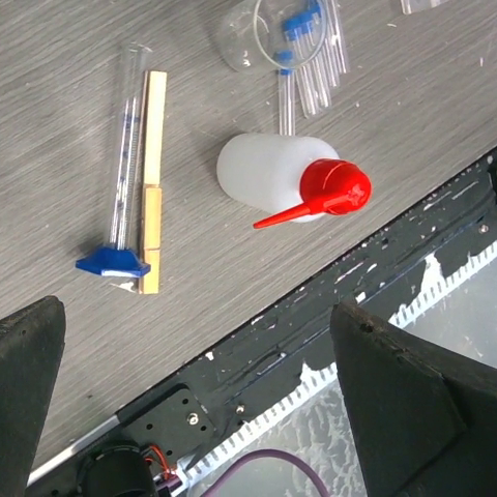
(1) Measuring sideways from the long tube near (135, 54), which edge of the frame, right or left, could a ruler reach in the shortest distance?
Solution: Left
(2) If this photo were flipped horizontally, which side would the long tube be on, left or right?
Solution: Right
